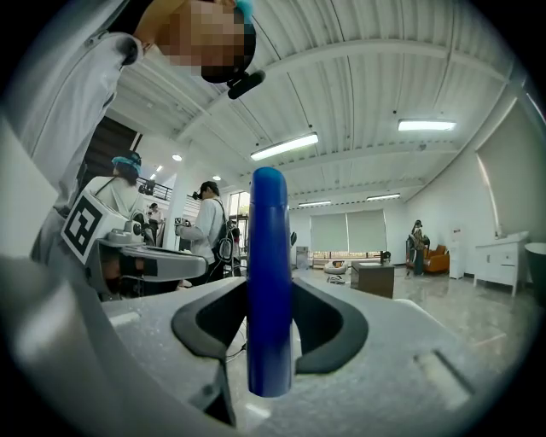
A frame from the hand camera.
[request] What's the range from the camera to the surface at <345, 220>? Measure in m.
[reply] ~5.43 meters
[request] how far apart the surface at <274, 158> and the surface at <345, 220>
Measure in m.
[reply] ~4.58 meters
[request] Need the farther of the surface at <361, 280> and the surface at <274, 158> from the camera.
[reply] the surface at <274, 158>
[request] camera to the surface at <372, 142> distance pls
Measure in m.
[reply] ~1.90 meters
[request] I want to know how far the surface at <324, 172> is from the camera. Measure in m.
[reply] ~3.19 meters
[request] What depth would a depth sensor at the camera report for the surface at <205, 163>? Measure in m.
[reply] ~2.53 meters
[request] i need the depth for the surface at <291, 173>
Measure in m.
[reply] ~3.35 meters
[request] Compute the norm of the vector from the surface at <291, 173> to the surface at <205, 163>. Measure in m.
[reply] ~2.15 meters
